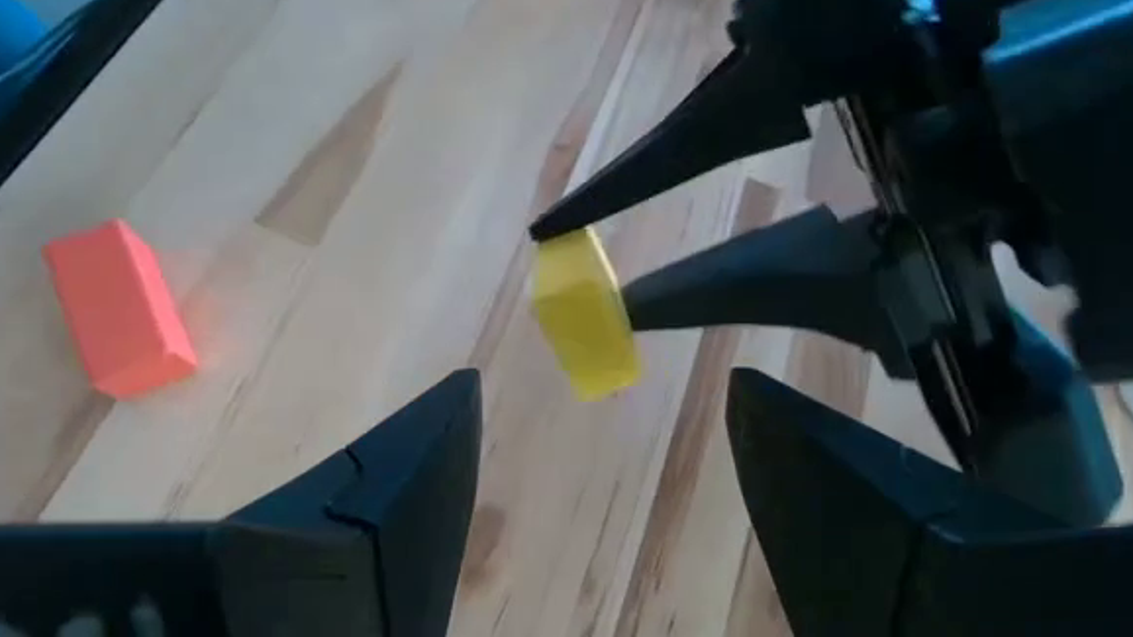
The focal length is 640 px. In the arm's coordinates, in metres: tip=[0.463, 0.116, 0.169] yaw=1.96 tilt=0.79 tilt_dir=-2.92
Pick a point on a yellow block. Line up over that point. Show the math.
Yellow block: at (575, 294)
Where the gripper would land: (508, 494)
Offset right in the image ≈ 0.000 m
Offset up in the image ≈ 0.030 m
Image right, in the arm's axes = (cos(yaw), sin(yaw)) = (cos(1.96), sin(1.96)) = (-0.379, 0.925)
Image up, in the arm's axes = (-sin(yaw), cos(yaw)) = (-0.925, -0.379)
Move = offset right × image right + offset up × image up = 0.000 × (-0.379, 0.925) + 0.030 × (-0.925, -0.379) = (-0.028, -0.011) m
Target = tip + move = (0.463, 0.116) + (-0.028, -0.011) = (0.435, 0.105) m
Length of the move = √((-0.028)² + (-0.011)²) = 0.030 m
Lined up already (within 0.02 m)? 0.030 ≥ 0.02, so no
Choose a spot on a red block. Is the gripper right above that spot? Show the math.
Red block: at (114, 294)
Where the gripper would land: (508, 494)
Offset right in the image ≈ -0.155 m
Offset up in the image ≈ 0.066 m
Image right, in the arm's axes = (cos(yaw), sin(yaw)) = (cos(1.96), sin(1.96)) = (-0.379, 0.925)
Image up, in the arm's axes = (-sin(yaw), cos(yaw)) = (-0.925, -0.379)
Move = offset right × image right + offset up × image up = -0.155 × (-0.379, 0.925) + 0.066 × (-0.925, -0.379) = (-0.002, -0.168) m
Target = tip + move = (0.463, 0.116) + (-0.002, -0.168) = (0.461, -0.052) m
Length of the move = √((-0.002)² + (-0.168)²) = 0.168 m
Lined up (within 0.02 m)? 0.168 ≥ 0.02, so no
